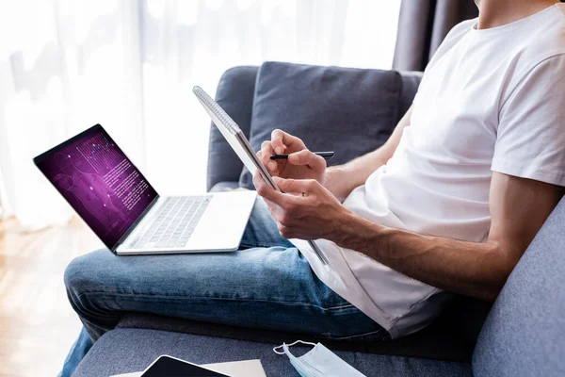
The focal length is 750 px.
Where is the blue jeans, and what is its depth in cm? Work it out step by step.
Position in the image: (213, 289)
Edge pixels: (66, 284), (385, 332)
Size in pixels = √((385 - 66)² + (332 - 284)²) = 323 px
True size ≈ 56.2 cm
Distance from the camera = focal length · true size / size in pixels = 750 · 56.2 / 323 = 130.5 cm
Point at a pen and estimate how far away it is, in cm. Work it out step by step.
Position in the image: (315, 153)
Edge pixels: (270, 156), (332, 154)
Size in pixels = √((332 - 270)² + (156 - 154)²) = 62 px
True size ≈ 11.4 cm
Distance from the camera = focal length · true size / size in pixels = 750 · 11.4 / 62 = 137.9 cm
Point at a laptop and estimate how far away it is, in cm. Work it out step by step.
Position in the image: (139, 202)
Edge pixels: (34, 158), (239, 241)
Size in pixels = √((239 - 34)² + (241 - 158)²) = 221 px
True size ≈ 41.9 cm
Distance from the camera = focal length · true size / size in pixels = 750 · 41.9 / 221 = 142.2 cm
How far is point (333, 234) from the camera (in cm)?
120.5
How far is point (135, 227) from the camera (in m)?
1.435
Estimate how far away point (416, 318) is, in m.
1.299
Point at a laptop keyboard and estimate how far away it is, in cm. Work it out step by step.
Position in the image: (174, 222)
Edge pixels: (133, 248), (209, 196)
Size in pixels = √((209 - 133)² + (248 - 196)²) = 92 px
True size ≈ 18.0 cm
Distance from the camera = focal length · true size / size in pixels = 750 · 18.0 / 92 = 146.7 cm
